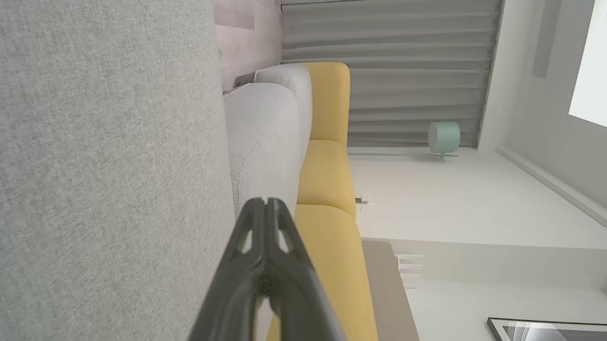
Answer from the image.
### Quick one: depth of the point at [548, 108] (m)? Just the number.
3.12

### Give me the range from the camera to the point at [449, 171]. Report lengths in m. Just the number.
3.16

### How far away does the point at [371, 64] sit from the point where this was shot (m)? Just the number.
3.57

### How far away does the point at [339, 193] sit from the point where this was shot (m)? Just the number.
1.92

